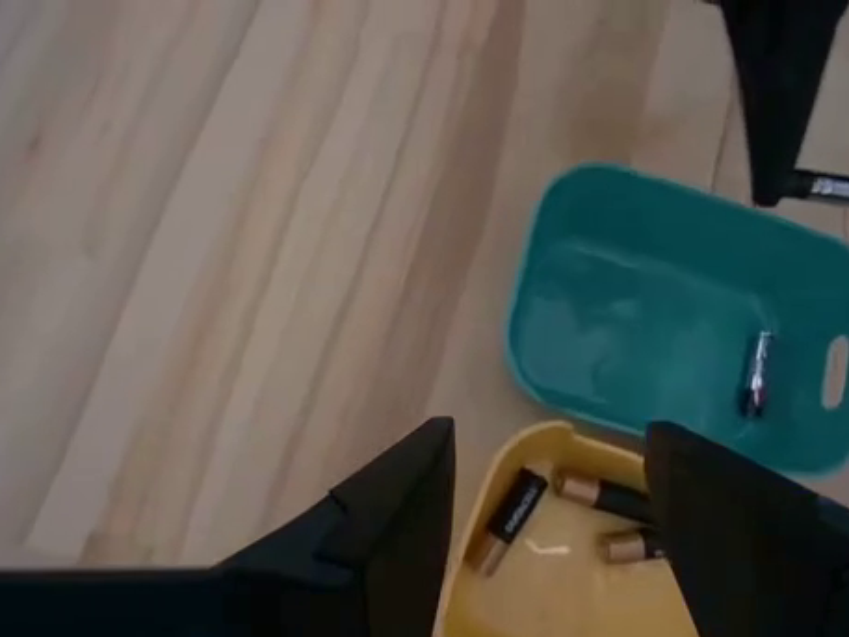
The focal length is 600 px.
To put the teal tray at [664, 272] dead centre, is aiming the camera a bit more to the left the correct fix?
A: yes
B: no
B: no
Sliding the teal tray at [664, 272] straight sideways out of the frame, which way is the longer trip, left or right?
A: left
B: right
A: left
